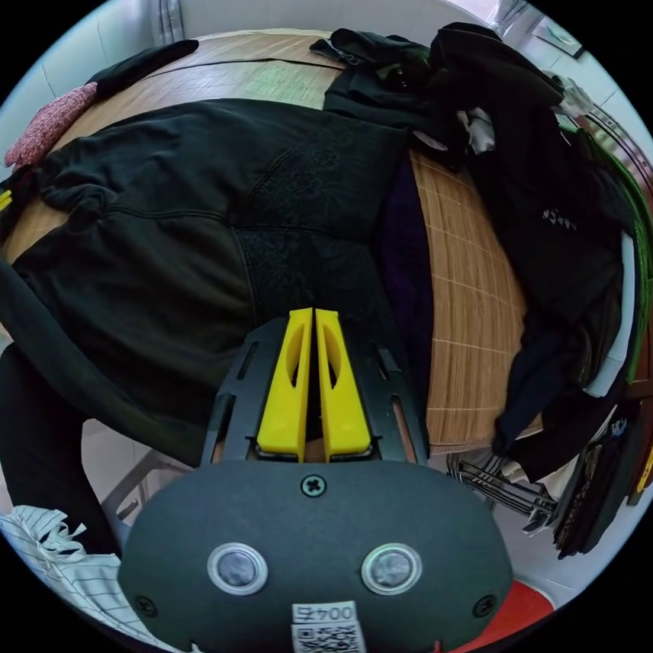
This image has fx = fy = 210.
Input: i need the depth for the spot at pixel (265, 184)
(Unit: inches) Just the number.
Output: 6.8
Input: How far are the spot at pixel (265, 184) and the spot at pixel (203, 167) from each other (inches)? Just the number.
Output: 2.9
Input: Distance from camera: which is greater, the spot at pixel (159, 220) or the spot at pixel (368, 430)?
Output: spot at pixel (159, 220)
